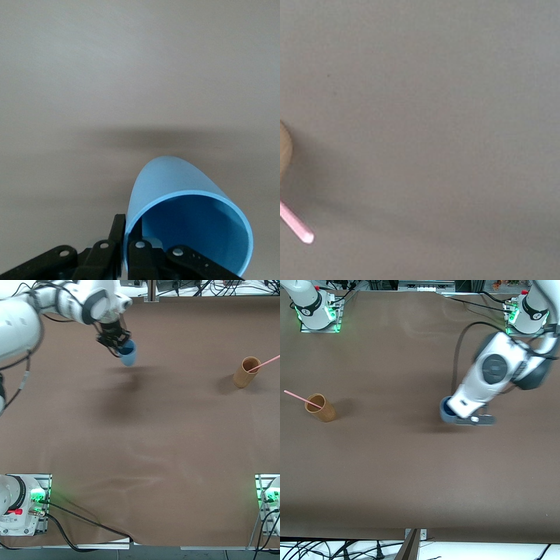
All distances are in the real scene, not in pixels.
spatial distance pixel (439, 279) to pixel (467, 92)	0.205 m
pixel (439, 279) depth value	0.594 m
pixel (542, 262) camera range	0.605 m
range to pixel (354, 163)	0.562 m
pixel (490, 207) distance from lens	0.587 m
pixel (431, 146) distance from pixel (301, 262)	0.189 m
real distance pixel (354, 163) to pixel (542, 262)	0.234 m
